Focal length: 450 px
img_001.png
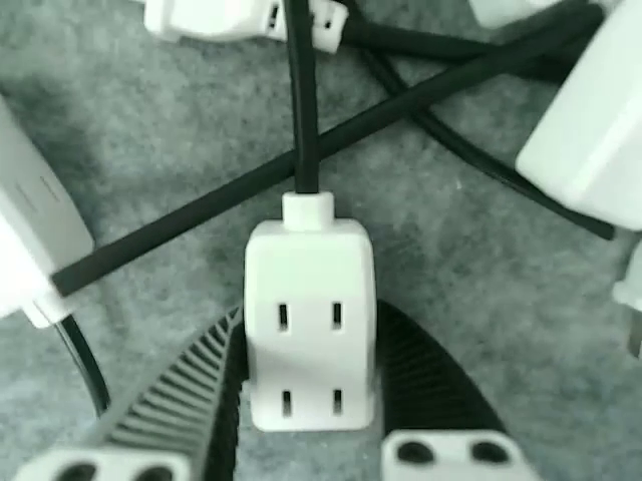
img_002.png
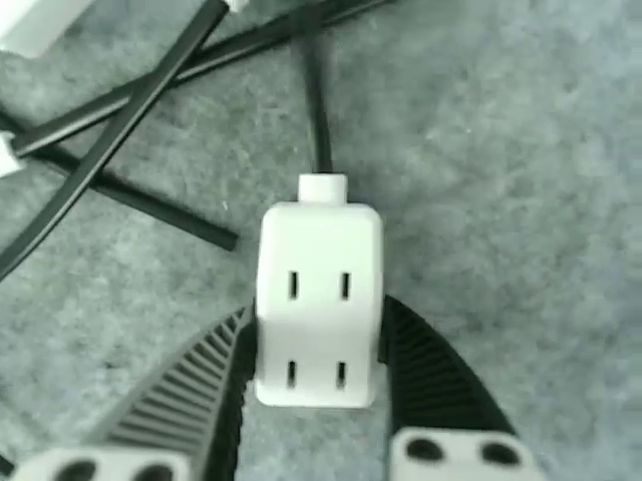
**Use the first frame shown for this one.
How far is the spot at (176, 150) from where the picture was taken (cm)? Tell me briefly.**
Estimated at 10.8 centimetres.

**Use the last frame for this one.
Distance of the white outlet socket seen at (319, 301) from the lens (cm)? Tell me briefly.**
Roughly 10.7 centimetres from the viewpoint.

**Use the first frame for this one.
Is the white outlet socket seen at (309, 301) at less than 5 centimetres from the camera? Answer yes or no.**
no

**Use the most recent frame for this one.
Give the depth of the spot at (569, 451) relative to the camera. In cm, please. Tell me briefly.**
Looks like 13.8 centimetres.

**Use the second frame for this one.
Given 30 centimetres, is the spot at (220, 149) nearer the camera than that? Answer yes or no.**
yes

